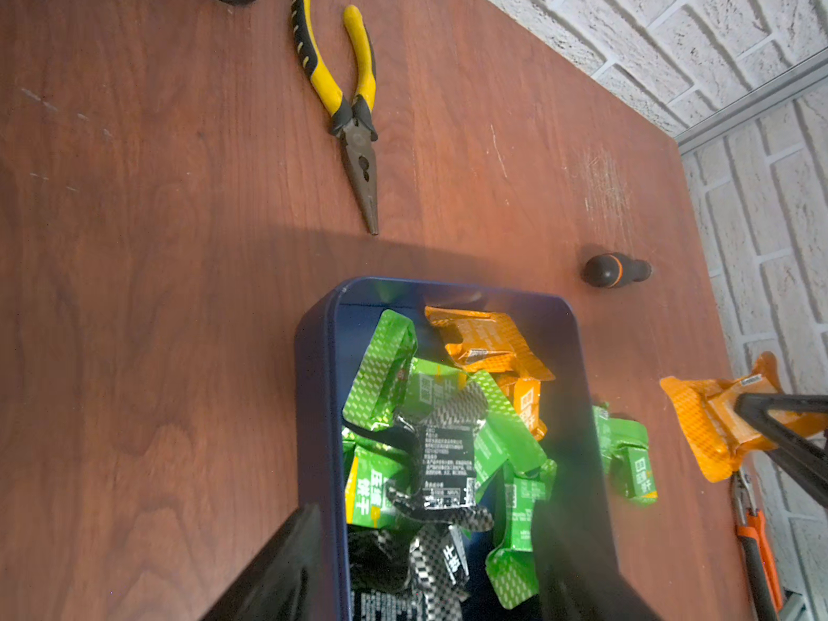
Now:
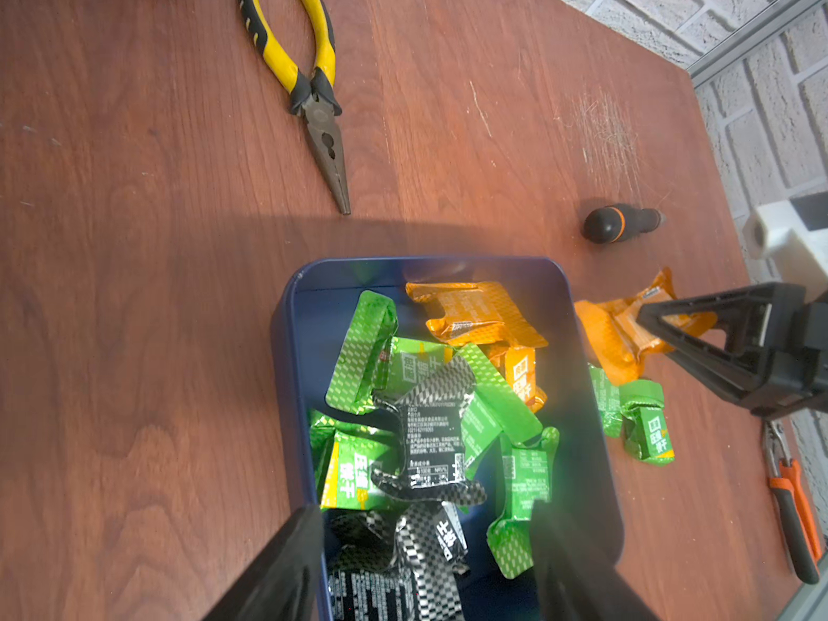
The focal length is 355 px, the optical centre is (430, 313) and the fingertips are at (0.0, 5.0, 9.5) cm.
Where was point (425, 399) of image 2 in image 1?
[445, 421]
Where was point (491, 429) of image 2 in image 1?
[498, 457]
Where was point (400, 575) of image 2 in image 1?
[412, 597]
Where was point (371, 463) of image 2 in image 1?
[386, 480]
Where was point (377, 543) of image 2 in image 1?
[386, 563]
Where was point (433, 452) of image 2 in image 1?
[447, 474]
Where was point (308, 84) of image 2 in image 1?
[350, 109]
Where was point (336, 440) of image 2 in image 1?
[356, 455]
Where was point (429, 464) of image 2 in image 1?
[443, 486]
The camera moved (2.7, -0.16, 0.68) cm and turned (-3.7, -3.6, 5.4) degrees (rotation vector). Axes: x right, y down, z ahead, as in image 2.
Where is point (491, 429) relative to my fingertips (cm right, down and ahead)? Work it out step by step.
Match in image 1: (498, 457)
Lens distortion: small
With the camera's turn undone = (498, 457) rotated by (3.7, 3.6, -5.4) degrees = (532, 425)
Disparity in x = 532 − 491 = 41 px
Pixels from centre = 532 − 430 = 102 px
Depth = (focal length × move right − pixels from centre × move ahead) / disparity = (355 × 2.7 − 102 × 0.68) / 41 = (958.5 − 69.36) / 41 = 889.14 / 41 = 21.7 cm
Right of the camera ≈ 3.7 cm
Down from the camera ≈ 6.7 cm
From the fingertips = (right, down, depth) − fingertips = (3.7, 6.7, 21.7) − (0.0, 5.0, 9.5) = (3.7, 1.7, 12.2) cm
Between the fingers? no
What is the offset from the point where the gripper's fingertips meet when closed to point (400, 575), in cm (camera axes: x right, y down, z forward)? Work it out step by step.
Match in image 1: (412, 597)
Lens distortion: small
With the camera's turn undone = (412, 597) rotated by (3.7, 3.6, -5.4) degrees = (459, 561)
Disparity in x = 459 − 400 = 59 px
Pixels from centre = 459 − 430 = 29 px
Depth = (focal length × move right − pixels from centre × move ahead) / disparity = (355 × 2.7 − 29 × 0.68) / 59 = (958.5 − 19.72) / 59 = 938.78 / 59 = 15.9 cm
Right of the camera ≈ -1.4 cm
Down from the camera ≈ 11.0 cm
From the fingertips = (right, down, depth) − fingertips = (-1.4, 11.0, 15.9) − (0.0, 5.0, 9.5) = (-1.4, 6.0, 6.4) cm
Between the fingers? no
